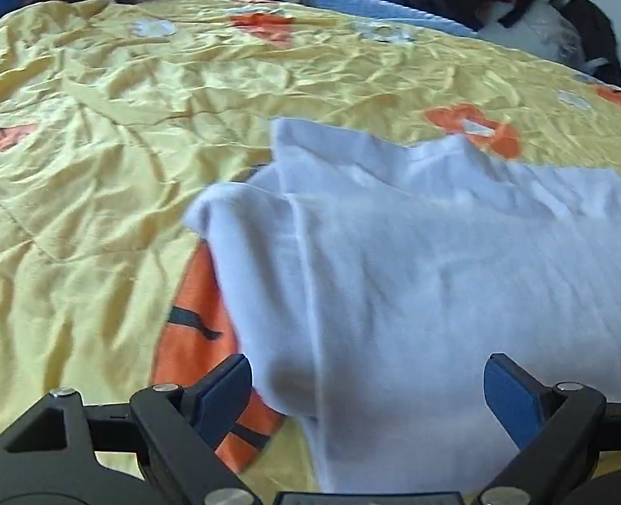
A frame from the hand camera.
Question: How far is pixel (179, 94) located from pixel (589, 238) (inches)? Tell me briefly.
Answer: Pixel (179, 94) and pixel (589, 238) are 13.0 inches apart.

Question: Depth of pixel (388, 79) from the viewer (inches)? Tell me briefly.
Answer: The camera depth at pixel (388, 79) is 18.8 inches.

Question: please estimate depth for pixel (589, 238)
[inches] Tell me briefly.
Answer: Measured from the camera, pixel (589, 238) is 11.3 inches away.

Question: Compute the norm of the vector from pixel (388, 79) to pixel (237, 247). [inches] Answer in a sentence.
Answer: A string stretched from pixel (388, 79) to pixel (237, 247) would measure 13.5 inches.

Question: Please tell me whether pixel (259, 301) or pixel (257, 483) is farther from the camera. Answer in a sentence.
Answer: When pixel (259, 301) and pixel (257, 483) are compared by camera distance, the farther is pixel (259, 301).

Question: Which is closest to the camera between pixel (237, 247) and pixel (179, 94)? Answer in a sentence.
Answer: Of pixel (237, 247) and pixel (179, 94), the one in front from the camera's view is pixel (237, 247).

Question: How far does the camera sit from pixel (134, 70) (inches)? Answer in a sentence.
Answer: From the viewpoint of this photo, pixel (134, 70) is 15.4 inches away.

